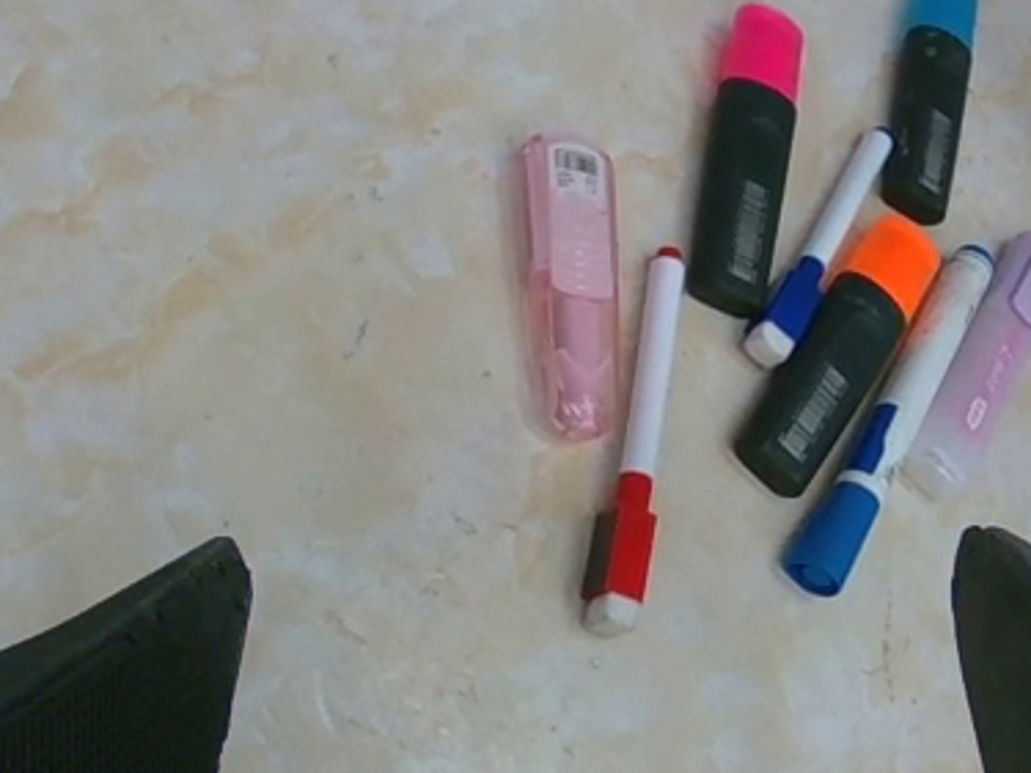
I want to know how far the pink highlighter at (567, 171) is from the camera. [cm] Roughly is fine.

32 cm

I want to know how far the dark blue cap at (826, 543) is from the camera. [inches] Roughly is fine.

13 in

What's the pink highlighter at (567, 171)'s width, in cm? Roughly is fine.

2 cm

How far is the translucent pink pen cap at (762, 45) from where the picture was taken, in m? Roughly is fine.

0.37 m

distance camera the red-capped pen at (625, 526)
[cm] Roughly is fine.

29 cm

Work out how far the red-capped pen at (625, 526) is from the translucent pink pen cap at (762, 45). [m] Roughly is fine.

0.17 m

